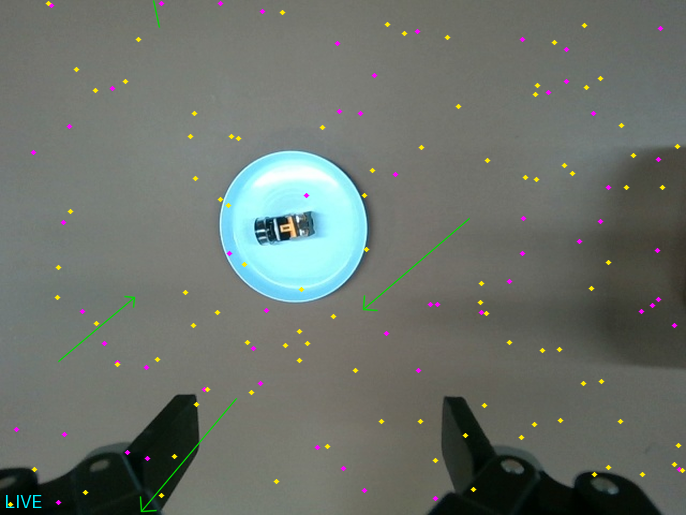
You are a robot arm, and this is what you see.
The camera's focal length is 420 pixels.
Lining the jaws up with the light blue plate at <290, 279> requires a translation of 6.2 cm left and 0.8 cm up.
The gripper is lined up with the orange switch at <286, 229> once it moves 6.2 cm left and 7.2 cm up.
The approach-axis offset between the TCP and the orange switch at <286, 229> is 33.5 cm.
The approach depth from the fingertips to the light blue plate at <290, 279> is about 36.9 cm.
